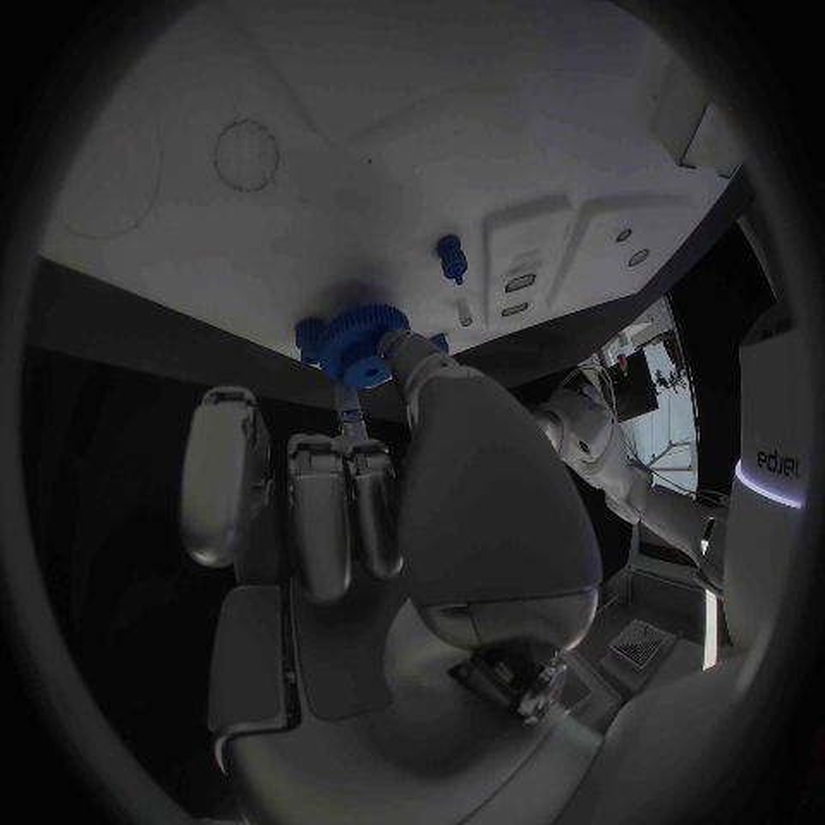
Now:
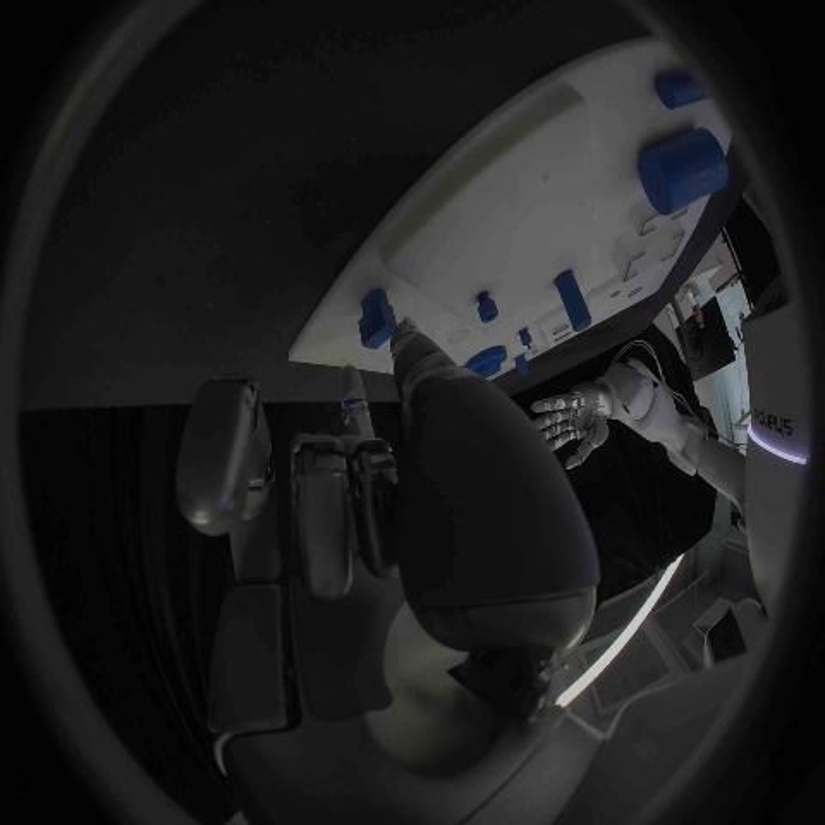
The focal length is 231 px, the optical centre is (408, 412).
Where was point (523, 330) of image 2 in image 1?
[448, 240]
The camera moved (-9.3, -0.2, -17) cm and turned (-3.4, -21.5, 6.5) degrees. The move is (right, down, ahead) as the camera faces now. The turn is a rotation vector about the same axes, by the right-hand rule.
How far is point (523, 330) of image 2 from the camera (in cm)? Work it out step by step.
Same point in image 1: (448, 240)
Lens distortion: too large to triangulate
Depth ≈ 26.1 cm
